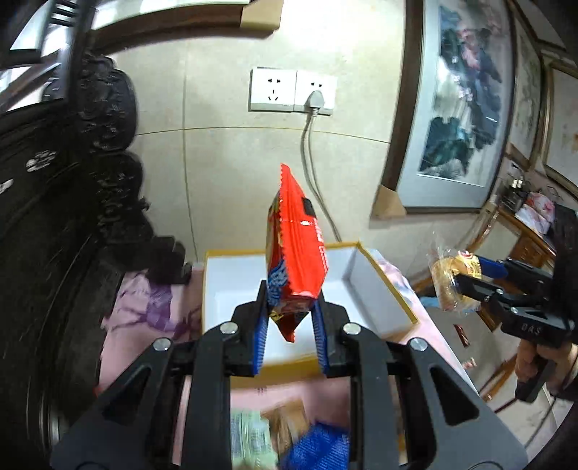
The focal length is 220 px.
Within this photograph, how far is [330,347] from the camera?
69mm

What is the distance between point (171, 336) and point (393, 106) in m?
0.699

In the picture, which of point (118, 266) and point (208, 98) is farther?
point (118, 266)

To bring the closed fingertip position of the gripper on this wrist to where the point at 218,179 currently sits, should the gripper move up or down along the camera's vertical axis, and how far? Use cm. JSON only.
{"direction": "up", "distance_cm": 14.1}

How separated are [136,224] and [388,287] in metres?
0.494

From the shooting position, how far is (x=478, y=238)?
0.732 metres

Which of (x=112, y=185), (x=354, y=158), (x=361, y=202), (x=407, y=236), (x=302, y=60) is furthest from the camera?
(x=407, y=236)

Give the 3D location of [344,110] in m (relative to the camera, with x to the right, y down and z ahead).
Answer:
(0.121, -0.260, 0.421)

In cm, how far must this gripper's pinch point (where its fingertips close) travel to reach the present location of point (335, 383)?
30.1

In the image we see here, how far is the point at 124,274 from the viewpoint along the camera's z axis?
385 mm

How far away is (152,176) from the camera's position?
1.302 ft

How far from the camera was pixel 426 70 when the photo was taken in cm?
35.3

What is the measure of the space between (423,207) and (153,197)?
0.742 metres

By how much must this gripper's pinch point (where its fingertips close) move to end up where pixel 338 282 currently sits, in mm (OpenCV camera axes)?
(120, 92, 389)

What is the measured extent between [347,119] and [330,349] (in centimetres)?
47.8

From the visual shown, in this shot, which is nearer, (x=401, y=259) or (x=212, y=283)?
(x=212, y=283)

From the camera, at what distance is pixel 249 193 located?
0.479 metres

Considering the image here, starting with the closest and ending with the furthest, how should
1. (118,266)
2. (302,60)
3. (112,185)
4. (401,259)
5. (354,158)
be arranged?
(112,185) → (302,60) → (118,266) → (354,158) → (401,259)

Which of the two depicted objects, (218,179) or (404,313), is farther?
(218,179)

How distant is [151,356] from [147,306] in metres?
0.438

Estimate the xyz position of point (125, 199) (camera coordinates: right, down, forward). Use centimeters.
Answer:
(-30.1, -5.6, 32.7)

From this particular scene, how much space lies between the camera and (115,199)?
31.8 cm

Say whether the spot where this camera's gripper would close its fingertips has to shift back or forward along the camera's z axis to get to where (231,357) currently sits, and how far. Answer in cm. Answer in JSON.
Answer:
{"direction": "back", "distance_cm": 6.5}

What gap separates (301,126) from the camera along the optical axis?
0.423m

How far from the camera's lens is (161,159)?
0.384 metres

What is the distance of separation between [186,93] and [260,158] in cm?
20.7

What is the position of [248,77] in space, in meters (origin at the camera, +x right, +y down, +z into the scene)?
(-0.075, -0.288, 0.343)
